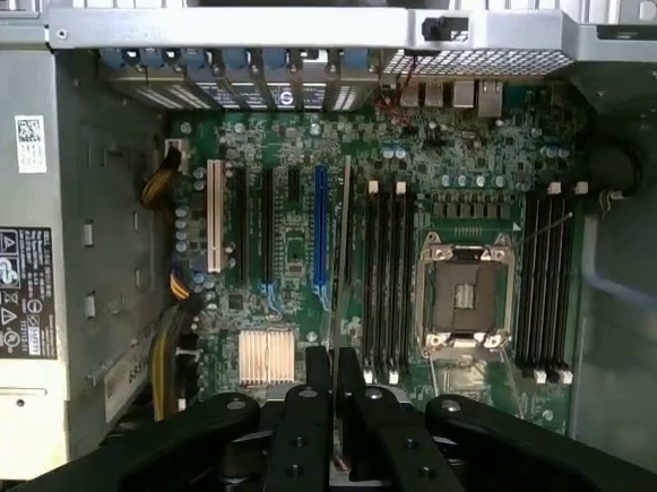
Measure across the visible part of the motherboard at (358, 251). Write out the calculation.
Physical size ≈ 31.8 cm
Endpoints: (175, 245), (577, 260)
Size in pixels = √((577 - 175)² + (260 - 245)²) = 402 px
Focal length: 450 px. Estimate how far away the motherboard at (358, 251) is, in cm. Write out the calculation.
Distance = focal length · physical size / size in pixels = 450 · 31.8 / 402 = 35.6 cm
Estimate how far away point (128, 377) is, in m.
0.291
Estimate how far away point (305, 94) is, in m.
0.280
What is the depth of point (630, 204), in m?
0.305
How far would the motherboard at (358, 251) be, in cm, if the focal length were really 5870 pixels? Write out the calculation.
Distance = focal length · physical size / size in pixels = 5870 · 31.8 / 402 = 464.3 cm
